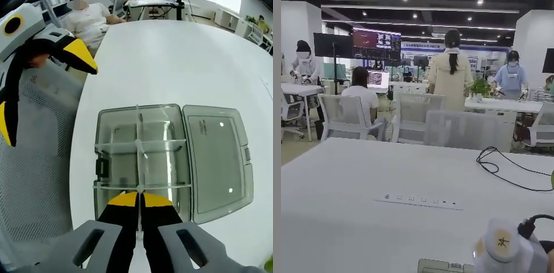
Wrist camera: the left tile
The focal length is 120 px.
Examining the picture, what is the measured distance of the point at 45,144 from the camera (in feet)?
0.692

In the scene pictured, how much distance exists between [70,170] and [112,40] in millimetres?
450

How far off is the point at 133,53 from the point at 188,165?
32.0 cm

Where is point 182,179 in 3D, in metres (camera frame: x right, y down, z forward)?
(0.064, 0.061, 0.152)

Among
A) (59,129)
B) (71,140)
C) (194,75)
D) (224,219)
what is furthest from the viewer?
(71,140)

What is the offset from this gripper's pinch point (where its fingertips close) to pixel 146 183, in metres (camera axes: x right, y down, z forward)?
(0.007, 0.006, 0.045)

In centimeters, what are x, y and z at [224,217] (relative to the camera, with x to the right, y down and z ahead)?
(14.6, 13.5, 12.7)

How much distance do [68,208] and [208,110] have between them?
1.146 ft

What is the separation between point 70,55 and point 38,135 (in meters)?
0.203

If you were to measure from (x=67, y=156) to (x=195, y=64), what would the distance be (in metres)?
0.398

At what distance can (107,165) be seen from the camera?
0.174 meters

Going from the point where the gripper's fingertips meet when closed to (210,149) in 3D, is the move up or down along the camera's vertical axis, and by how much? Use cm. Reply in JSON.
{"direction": "up", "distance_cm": 4.6}

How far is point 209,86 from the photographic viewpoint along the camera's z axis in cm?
21.3

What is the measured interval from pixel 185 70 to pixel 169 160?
213mm

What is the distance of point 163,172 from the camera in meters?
0.171

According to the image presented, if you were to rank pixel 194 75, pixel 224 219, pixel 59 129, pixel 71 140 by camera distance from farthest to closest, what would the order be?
pixel 71 140 → pixel 59 129 → pixel 194 75 → pixel 224 219

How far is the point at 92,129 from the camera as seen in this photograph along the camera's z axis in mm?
216

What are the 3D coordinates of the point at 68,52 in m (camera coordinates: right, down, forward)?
(-0.067, -0.082, 0.081)

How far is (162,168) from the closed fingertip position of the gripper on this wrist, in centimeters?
6.1

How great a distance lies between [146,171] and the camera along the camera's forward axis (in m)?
0.175

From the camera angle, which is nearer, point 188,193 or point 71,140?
point 188,193

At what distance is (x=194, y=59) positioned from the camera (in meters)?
0.248

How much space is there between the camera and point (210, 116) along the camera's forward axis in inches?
6.41

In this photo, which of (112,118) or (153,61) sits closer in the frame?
(112,118)

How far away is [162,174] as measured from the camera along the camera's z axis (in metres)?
0.171

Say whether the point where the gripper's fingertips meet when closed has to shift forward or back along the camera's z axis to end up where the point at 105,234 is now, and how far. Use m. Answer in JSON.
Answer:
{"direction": "back", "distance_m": 0.078}

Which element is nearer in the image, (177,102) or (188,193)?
(188,193)
